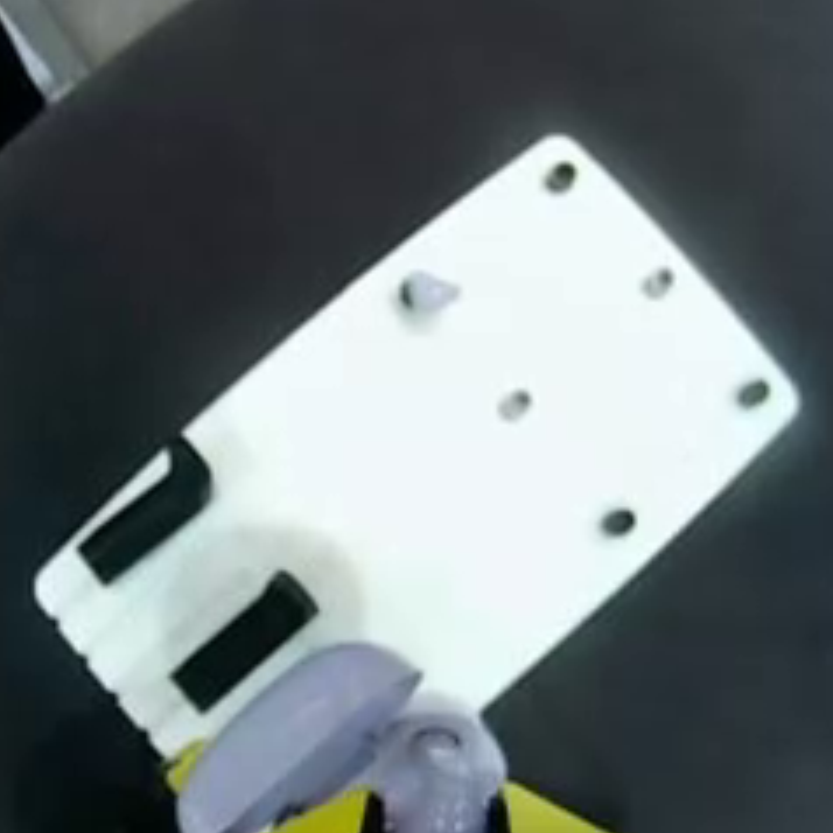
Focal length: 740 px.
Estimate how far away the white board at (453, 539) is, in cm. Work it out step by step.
Actual span ≈ 15.8 cm
Edge pixels: (290, 336), (544, 653)
Span in the image = √((544 − 290)² + (653 − 336)²) = 406 px
Distance from the camera = focal length × actual span / span in the image = 740 × 15.8 / 406 = 28.8 cm
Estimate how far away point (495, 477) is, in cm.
28.1
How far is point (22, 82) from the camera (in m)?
0.701
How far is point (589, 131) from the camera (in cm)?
29.2
